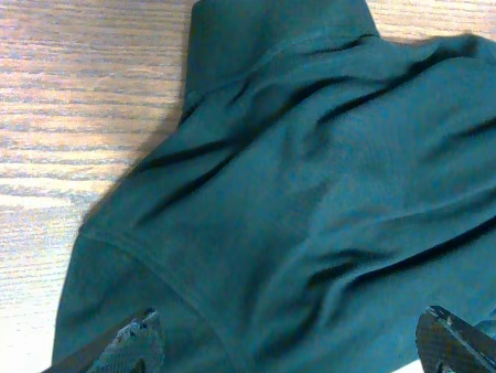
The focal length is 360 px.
(1) How far ahead of your fingertips is the fabric at (x=373, y=185), counting only the way the gripper faces? I need it in cm.
Solution: 19.9
(2) Do you need to move left to be aligned with the fabric at (x=373, y=185)? Answer yes or no.
Solution: no
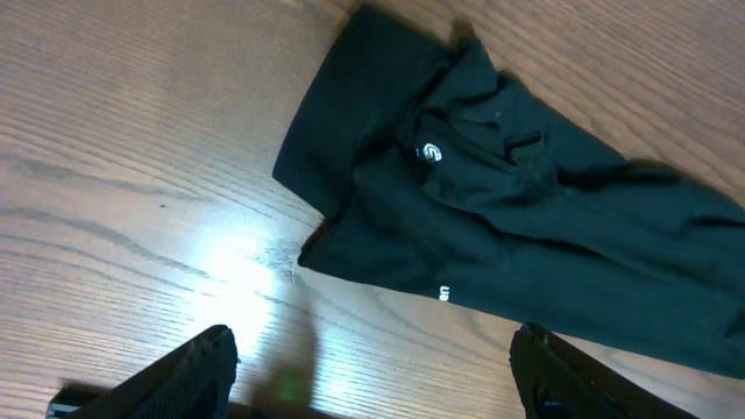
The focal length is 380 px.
(3) How far ahead of your fingertips is the black fabric at (x=577, y=242), counting only the way the gripper faces? I need it in cm.
Solution: 27.1
(4) Do you need to move left to be aligned with the black fabric at (x=577, y=242)? Answer yes or no.
Solution: no
